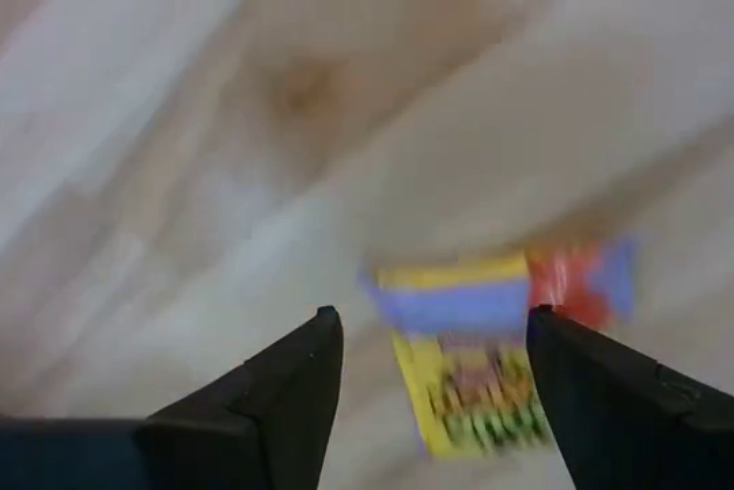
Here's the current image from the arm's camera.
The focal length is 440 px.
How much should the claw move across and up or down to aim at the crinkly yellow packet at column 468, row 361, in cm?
Shift it 1.2 centimetres to the right and 2.3 centimetres down.

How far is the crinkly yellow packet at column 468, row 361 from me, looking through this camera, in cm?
Around 13.6 centimetres.

